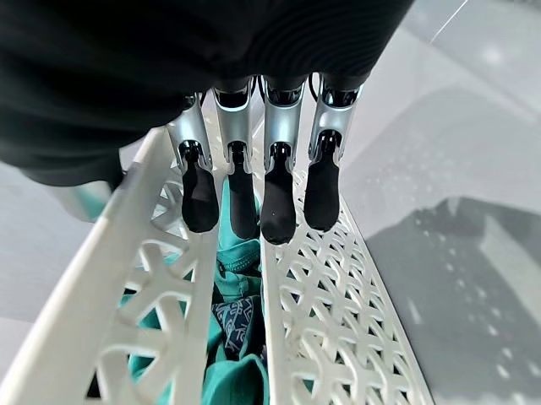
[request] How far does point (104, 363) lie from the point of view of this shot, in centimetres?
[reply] 6.8 centimetres from the camera.
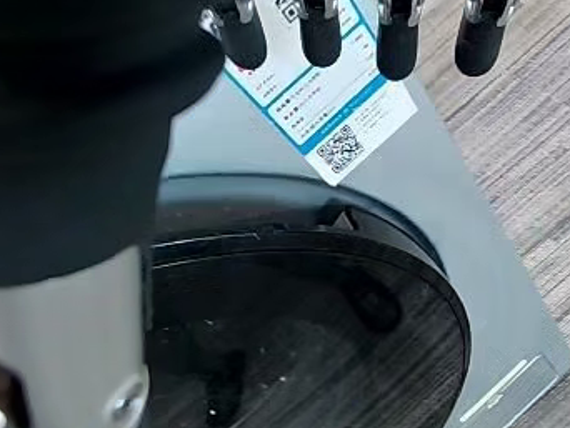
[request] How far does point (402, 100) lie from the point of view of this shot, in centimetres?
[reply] 28.5 centimetres from the camera.
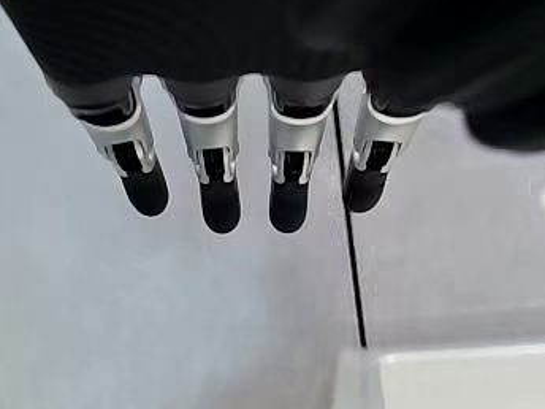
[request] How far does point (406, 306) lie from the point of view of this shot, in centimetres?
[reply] 46.0 centimetres from the camera.
